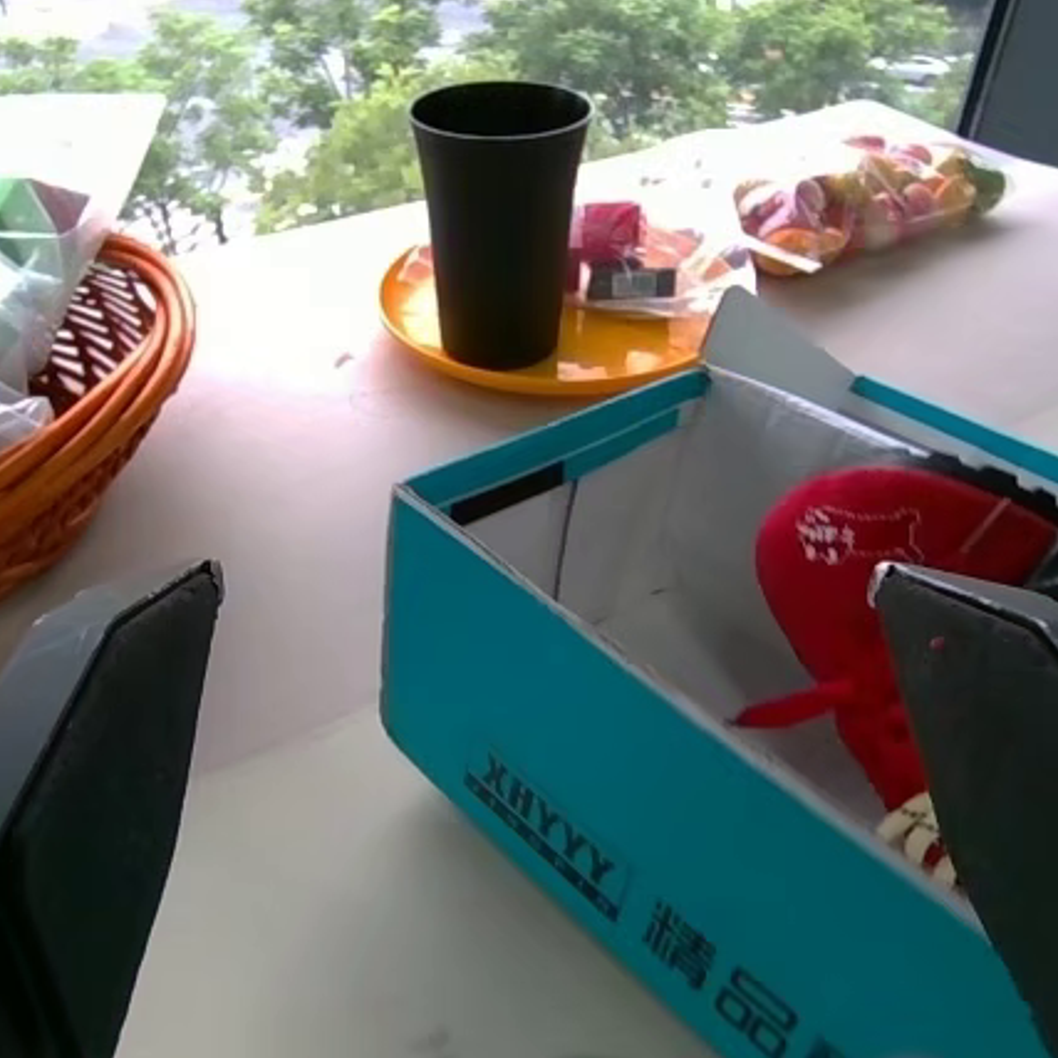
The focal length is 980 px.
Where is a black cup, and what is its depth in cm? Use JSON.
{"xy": [521, 204], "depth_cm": 41.6}
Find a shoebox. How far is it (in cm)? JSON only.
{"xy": [581, 630], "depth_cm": 20.2}
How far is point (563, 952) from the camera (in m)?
0.253
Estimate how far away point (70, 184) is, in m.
0.395
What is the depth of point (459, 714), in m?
0.245
